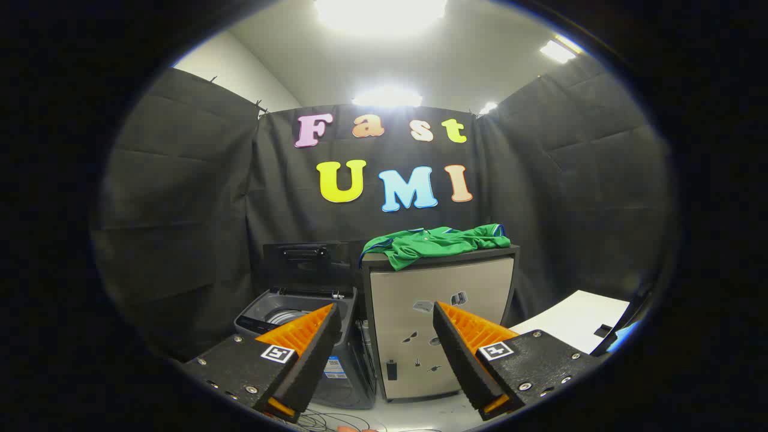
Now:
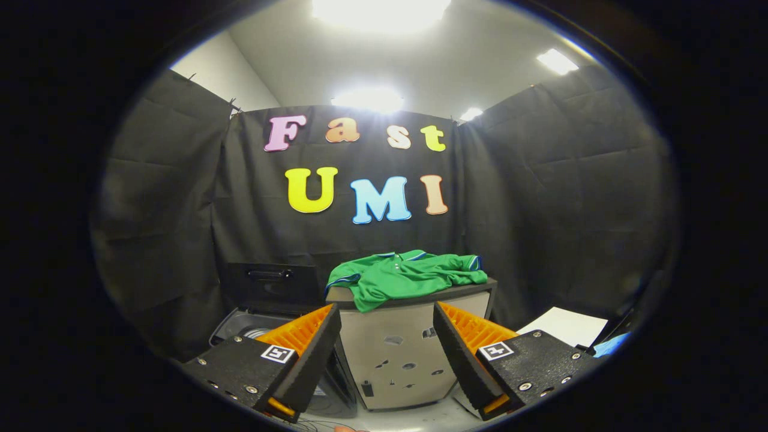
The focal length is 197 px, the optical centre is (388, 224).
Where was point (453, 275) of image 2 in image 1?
[478, 238]
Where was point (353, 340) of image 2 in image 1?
[383, 306]
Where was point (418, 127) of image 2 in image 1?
[439, 121]
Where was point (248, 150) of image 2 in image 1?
[279, 146]
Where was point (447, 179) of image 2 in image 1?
[471, 168]
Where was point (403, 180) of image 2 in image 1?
[428, 170]
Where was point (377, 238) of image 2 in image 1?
[406, 225]
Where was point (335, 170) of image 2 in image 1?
[363, 163]
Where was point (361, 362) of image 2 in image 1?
[389, 335]
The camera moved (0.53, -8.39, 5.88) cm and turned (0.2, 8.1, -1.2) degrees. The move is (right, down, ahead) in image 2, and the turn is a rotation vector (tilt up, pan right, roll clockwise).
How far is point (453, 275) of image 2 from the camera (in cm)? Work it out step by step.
Match in image 1: (478, 238)
Lens distortion: too large to triangulate
Depth ≈ 41.5 cm
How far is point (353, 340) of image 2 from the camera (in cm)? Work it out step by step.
Match in image 1: (383, 306)
Lens distortion: too large to triangulate
Depth ≈ 36.0 cm
